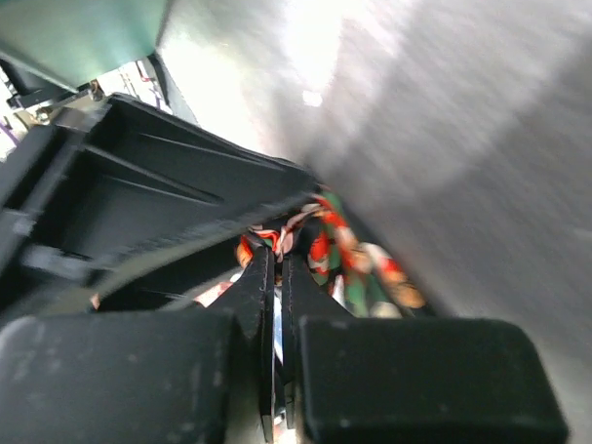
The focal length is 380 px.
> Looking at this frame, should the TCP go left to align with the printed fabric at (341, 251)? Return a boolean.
False
